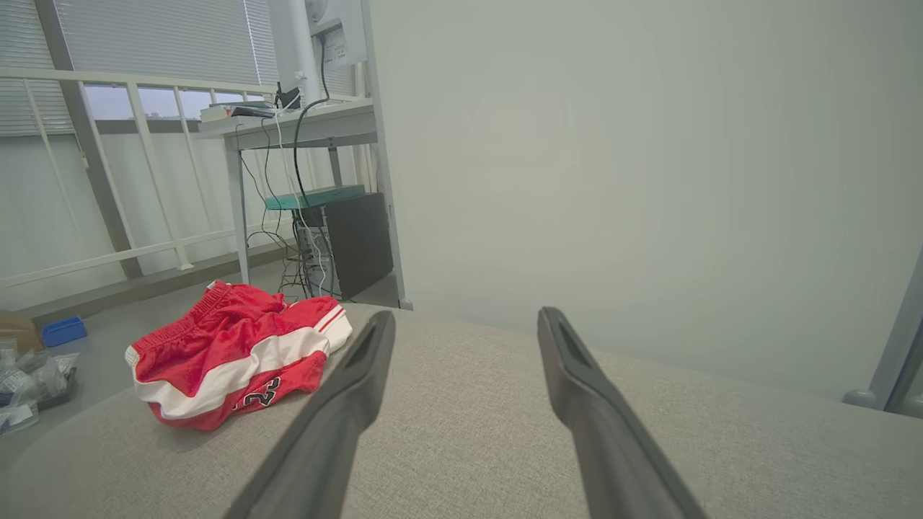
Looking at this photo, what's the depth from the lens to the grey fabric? ~26.5 centimetres
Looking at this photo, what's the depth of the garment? ~36.7 centimetres
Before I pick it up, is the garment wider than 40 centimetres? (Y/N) N
